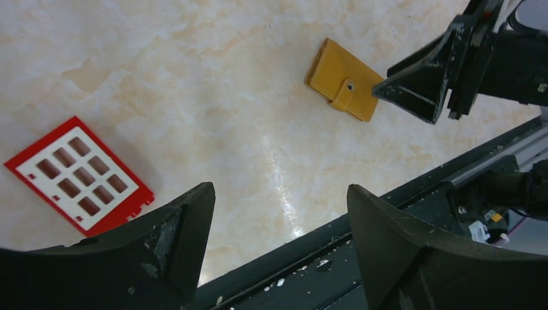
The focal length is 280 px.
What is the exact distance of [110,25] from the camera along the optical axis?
280 millimetres

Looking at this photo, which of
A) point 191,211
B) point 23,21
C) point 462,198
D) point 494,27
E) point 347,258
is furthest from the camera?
point 462,198

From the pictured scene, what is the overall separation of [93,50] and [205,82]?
11.1 cm

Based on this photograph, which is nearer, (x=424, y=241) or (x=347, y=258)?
(x=424, y=241)

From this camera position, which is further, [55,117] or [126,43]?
[126,43]

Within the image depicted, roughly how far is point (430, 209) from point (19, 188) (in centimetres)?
51.5

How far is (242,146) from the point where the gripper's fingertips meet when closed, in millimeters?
187

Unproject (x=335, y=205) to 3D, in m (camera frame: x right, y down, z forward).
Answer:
(0.077, 0.067, 0.375)

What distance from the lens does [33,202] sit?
0.25 meters

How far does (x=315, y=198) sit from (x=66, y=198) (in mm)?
262

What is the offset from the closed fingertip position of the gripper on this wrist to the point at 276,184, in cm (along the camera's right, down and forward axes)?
(-0.3, 1.7, 19.4)

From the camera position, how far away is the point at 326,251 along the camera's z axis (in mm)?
367

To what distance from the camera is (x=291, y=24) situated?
36.2cm

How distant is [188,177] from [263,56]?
0.17 m

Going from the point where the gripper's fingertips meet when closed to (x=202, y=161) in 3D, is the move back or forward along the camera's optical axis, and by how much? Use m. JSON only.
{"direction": "forward", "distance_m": 0.160}

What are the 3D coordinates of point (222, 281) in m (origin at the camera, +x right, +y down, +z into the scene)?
(-0.063, 0.143, 0.313)

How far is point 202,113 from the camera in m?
0.31

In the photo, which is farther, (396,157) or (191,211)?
(396,157)

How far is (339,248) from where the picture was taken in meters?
0.37

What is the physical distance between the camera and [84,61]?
270mm

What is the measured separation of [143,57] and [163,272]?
269 millimetres

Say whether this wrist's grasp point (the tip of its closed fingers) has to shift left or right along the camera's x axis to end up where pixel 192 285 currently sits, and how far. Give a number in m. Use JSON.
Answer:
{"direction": "left", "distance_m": 0.036}

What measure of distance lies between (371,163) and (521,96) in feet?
0.63

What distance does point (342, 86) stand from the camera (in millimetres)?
366

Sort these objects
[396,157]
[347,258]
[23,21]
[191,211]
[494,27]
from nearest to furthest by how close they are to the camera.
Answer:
[191,211], [494,27], [23,21], [347,258], [396,157]

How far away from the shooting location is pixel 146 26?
29.3 cm

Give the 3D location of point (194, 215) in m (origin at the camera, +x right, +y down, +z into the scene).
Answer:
(-0.035, 0.025, 0.116)
